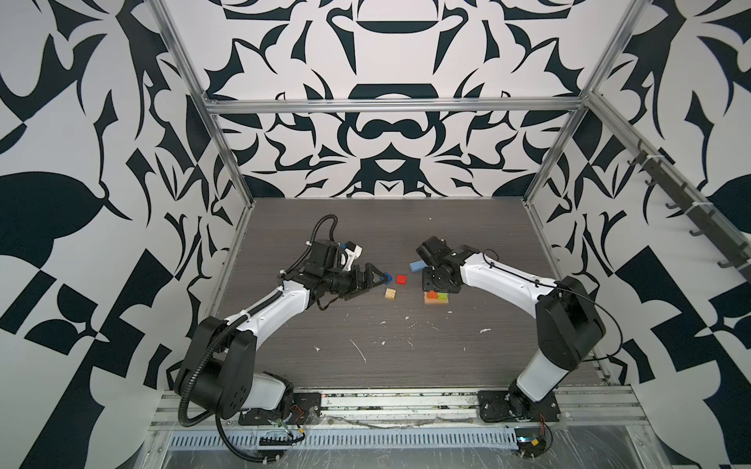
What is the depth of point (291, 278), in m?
0.64
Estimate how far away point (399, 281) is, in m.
0.98
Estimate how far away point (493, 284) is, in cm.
57.3
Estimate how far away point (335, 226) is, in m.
0.77
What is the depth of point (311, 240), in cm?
70.1
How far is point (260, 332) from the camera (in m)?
0.50
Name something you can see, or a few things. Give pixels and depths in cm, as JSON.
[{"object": "black corrugated cable", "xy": [276, 292], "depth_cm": 57.1}]
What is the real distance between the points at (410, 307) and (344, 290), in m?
0.28
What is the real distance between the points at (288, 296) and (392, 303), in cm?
44.1
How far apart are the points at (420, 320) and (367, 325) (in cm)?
16.5
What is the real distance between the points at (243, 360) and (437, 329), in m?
0.60
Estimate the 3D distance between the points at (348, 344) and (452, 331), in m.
0.31
